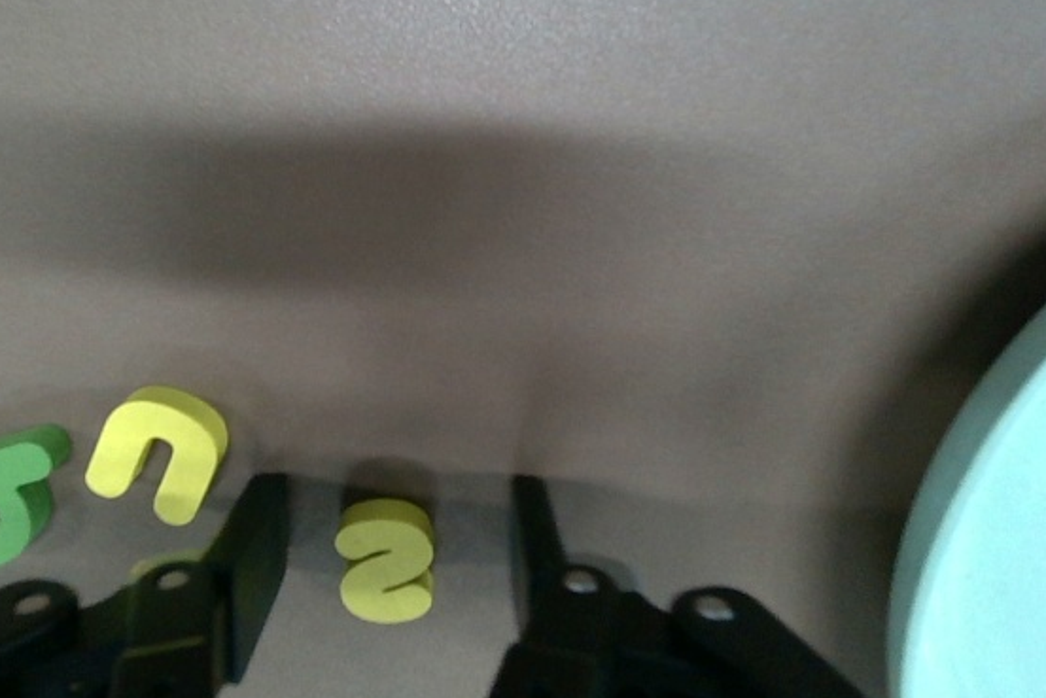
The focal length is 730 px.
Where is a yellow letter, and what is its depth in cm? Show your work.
Location: (169, 415)
Edge pixels: (102, 427), (214, 473)
Size in pixels = sqrt((214 - 102)**2 + (473 - 427)**2) = 121 px
Actual size ~ 2.4 cm
Distance from the camera = focal length * actual size / size in pixels = 730 * 2.4 / 121 = 14.5 cm
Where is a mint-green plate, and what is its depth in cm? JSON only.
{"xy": [971, 575], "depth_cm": 14.8}
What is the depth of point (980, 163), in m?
0.138
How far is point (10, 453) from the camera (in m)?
0.145
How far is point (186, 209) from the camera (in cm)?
14.1
